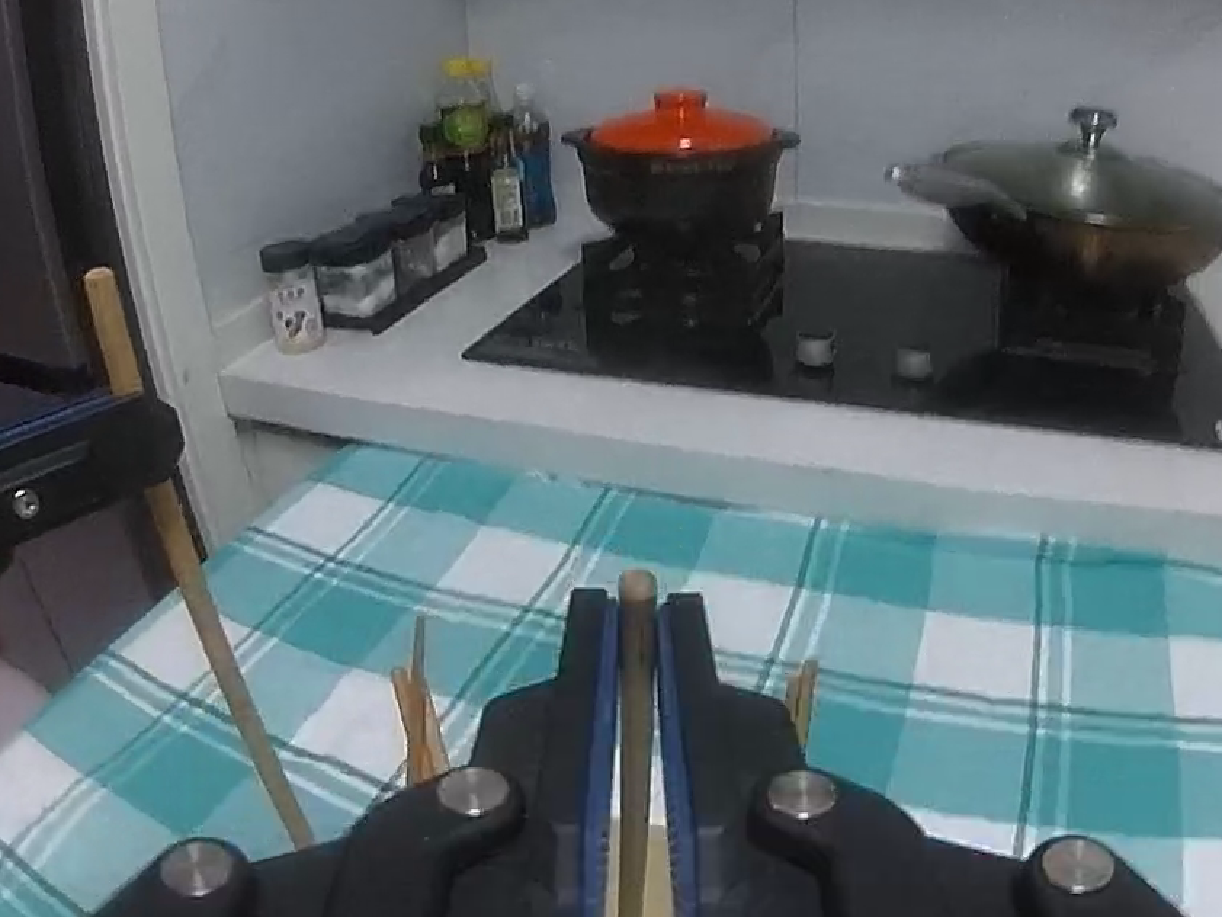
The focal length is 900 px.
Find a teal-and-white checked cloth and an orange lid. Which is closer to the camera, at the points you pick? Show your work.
Teal-and-white checked cloth: at (1020, 688), depth ≈ 49.7 cm
Orange lid: at (682, 122), depth ≈ 87.8 cm
Compare the depths: 49.7 < 87.8
Closer: teal-and-white checked cloth
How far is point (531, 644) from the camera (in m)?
0.57
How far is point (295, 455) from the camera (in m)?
0.88
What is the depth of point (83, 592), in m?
1.11
